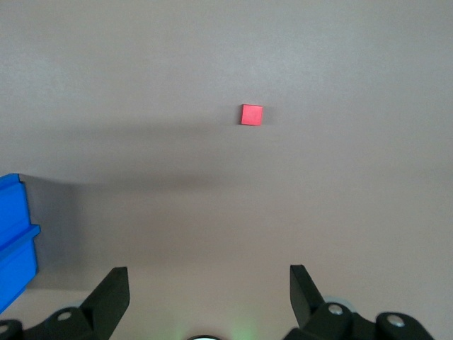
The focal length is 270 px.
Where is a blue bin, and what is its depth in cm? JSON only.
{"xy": [18, 256], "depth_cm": 54.9}
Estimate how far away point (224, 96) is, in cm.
52.2
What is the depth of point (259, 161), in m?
0.557
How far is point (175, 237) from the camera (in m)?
0.602
